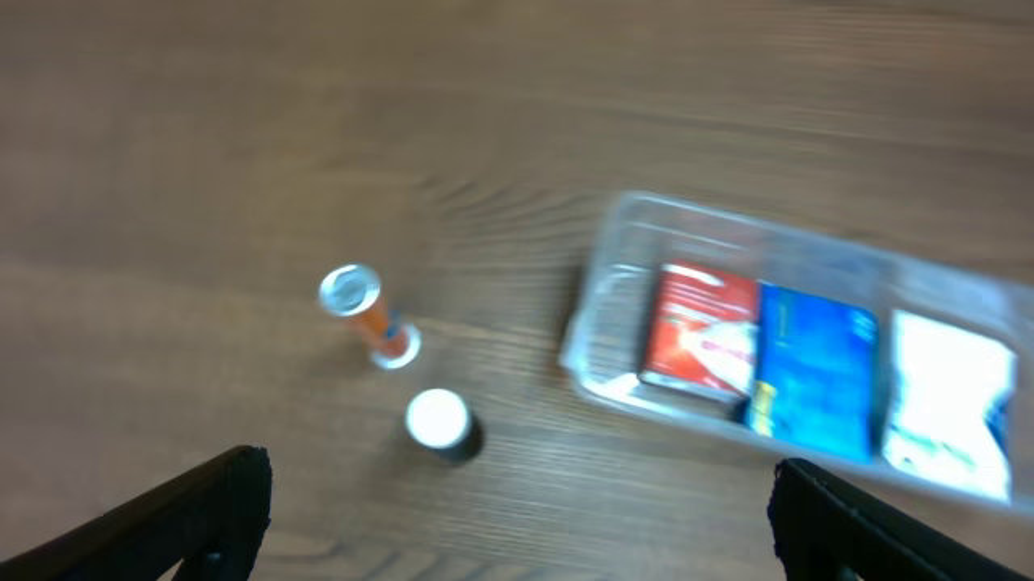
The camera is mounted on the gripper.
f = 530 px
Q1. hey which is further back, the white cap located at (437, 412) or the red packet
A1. The red packet

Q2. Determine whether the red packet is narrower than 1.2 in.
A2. No

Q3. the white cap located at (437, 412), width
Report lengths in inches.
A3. 1.3 in

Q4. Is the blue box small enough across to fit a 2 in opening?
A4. No

